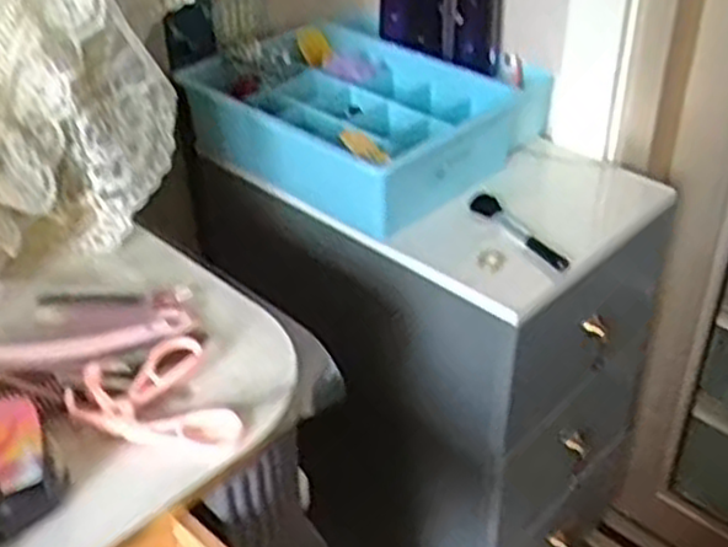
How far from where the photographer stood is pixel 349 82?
93.4 centimetres

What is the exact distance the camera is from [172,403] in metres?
0.544

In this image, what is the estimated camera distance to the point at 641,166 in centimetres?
89.4

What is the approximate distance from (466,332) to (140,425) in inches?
12.40

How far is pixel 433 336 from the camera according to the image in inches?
31.01

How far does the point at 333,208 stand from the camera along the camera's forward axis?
79.6 centimetres

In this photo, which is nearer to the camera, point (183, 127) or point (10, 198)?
point (10, 198)

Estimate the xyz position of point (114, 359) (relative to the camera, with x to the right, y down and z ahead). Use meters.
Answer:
(-0.153, 0.053, 0.555)

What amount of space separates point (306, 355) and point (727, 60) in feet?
2.006

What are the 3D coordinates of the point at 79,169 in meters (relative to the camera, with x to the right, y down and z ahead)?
(-0.208, -0.077, 0.656)

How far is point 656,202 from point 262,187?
382 mm

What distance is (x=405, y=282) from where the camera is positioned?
2.542 ft

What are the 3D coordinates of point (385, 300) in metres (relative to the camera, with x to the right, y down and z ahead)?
(0.020, 0.025, 0.819)

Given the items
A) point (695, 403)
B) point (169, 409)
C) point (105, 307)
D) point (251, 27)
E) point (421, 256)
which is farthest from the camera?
point (695, 403)

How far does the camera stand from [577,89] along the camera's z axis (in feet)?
2.997

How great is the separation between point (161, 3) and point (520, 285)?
1.190 feet

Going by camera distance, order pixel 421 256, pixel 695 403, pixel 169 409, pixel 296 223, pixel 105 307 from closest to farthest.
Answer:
pixel 169 409 < pixel 105 307 < pixel 421 256 < pixel 296 223 < pixel 695 403

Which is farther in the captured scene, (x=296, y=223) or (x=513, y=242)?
(x=296, y=223)

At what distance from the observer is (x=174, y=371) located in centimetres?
55.2

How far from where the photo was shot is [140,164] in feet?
2.138

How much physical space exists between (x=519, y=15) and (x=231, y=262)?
1.346 ft

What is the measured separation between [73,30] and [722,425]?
2.853 feet
